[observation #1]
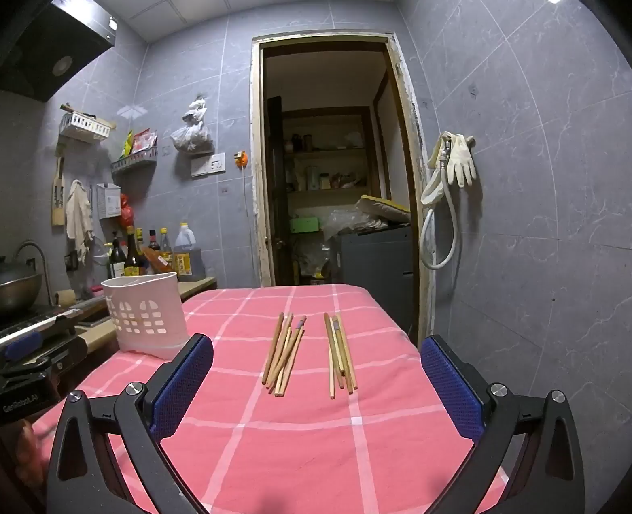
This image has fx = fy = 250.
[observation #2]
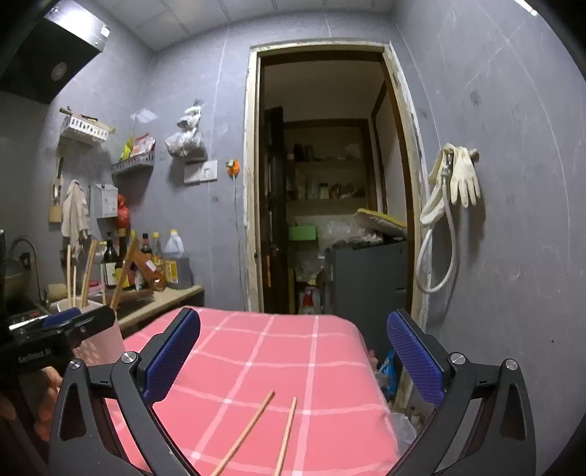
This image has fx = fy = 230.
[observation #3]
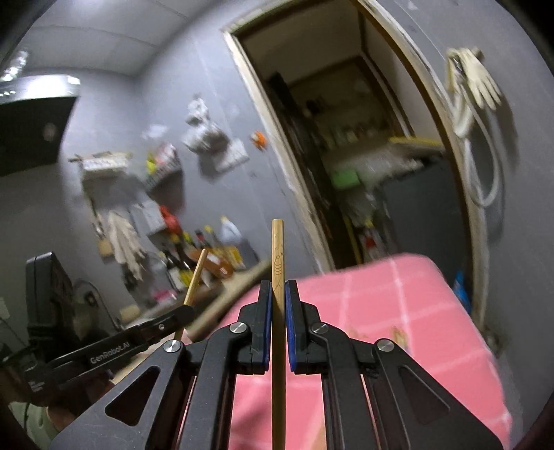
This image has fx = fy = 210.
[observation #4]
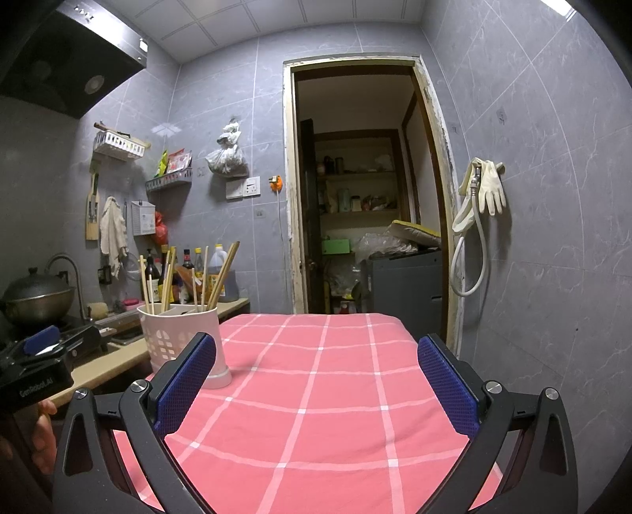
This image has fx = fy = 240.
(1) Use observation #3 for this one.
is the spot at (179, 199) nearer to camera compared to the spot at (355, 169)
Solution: yes
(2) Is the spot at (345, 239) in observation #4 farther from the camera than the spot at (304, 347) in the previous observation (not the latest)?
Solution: yes
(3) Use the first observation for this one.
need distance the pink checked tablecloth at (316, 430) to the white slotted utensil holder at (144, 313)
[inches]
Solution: 12.0
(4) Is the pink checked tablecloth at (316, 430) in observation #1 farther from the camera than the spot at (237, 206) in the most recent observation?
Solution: no
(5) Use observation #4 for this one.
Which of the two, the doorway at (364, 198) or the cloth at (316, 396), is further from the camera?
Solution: doorway
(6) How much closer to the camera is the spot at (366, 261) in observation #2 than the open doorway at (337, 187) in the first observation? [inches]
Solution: 42.3
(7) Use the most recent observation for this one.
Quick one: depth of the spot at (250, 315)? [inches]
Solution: 28.9
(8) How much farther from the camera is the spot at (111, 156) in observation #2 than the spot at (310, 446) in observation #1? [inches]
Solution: 27.6
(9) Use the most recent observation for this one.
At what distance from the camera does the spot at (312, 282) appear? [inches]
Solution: 69.0
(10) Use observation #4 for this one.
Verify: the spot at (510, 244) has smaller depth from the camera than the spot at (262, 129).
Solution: yes
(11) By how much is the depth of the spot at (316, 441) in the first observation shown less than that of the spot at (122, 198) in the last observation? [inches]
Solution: 27.2
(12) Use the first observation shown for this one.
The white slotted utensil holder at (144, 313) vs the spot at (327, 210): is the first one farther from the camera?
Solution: no
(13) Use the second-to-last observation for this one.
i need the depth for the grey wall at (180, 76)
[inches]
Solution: 35.3
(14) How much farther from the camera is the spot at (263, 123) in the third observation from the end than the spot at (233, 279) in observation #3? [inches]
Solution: 5.7
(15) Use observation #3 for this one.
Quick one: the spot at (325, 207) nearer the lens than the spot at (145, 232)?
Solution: no
